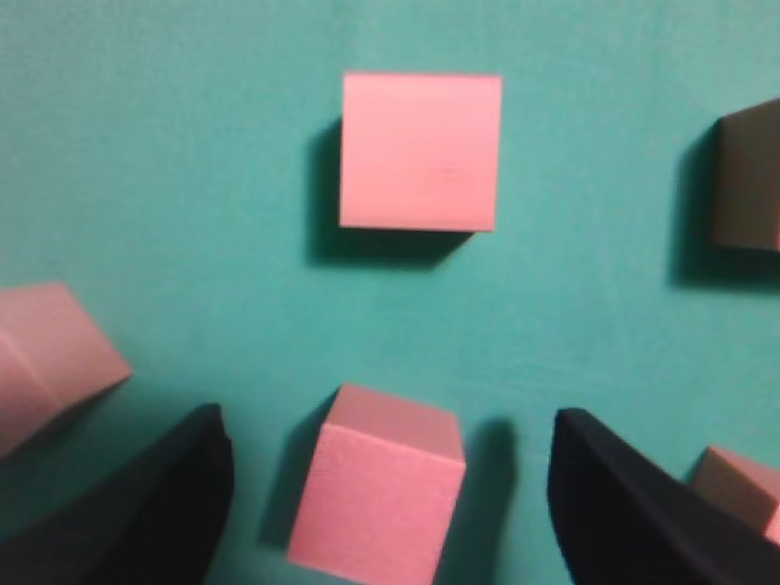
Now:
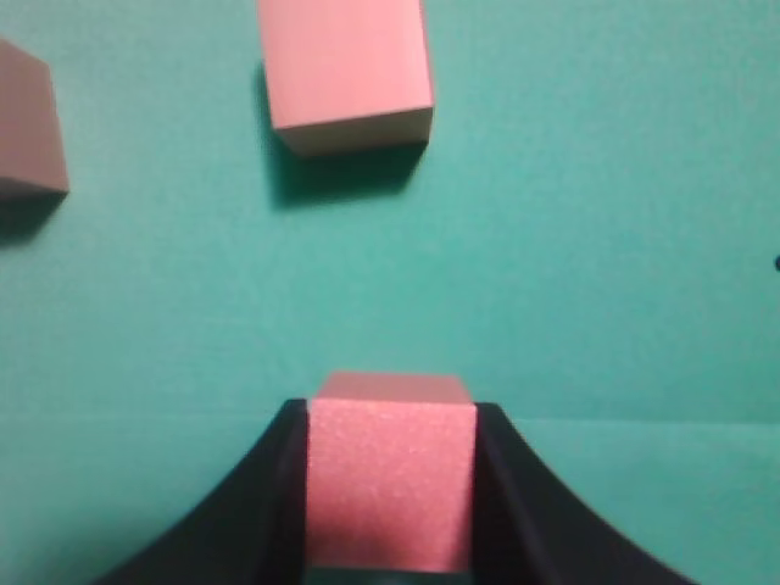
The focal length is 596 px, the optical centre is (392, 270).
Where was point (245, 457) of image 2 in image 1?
on the gripper
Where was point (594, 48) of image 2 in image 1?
out of view
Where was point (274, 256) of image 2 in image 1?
[658, 330]
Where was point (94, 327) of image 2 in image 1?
[479, 358]
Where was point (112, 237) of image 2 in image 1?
[514, 282]
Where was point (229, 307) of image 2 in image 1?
[605, 367]
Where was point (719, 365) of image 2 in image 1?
out of view
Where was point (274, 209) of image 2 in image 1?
[669, 287]
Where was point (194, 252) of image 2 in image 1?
[585, 312]
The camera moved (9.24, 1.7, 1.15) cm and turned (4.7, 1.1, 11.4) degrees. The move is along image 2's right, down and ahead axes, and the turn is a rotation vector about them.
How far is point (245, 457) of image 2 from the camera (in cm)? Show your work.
In image 1: it moves with the camera, so can't triangulate
Depth ~ 9.3 cm
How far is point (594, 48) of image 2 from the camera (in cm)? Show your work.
In image 1: out of view, so can't triangulate
Depth ~ 14.0 cm
